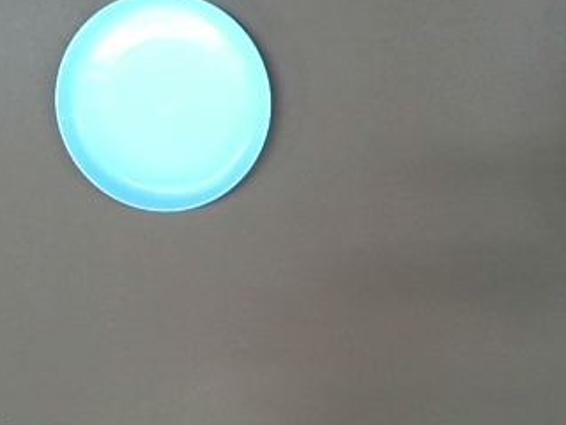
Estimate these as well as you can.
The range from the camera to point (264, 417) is sixty-five centimetres.
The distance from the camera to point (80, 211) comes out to sixty-two centimetres.
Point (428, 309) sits sixty-three centimetres from the camera.
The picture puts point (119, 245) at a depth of sixty-two centimetres.
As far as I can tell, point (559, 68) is fifty-eight centimetres from the camera.
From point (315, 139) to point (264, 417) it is twenty-seven centimetres.
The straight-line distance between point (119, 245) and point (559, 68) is forty-one centimetres.
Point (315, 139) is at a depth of sixty centimetres.
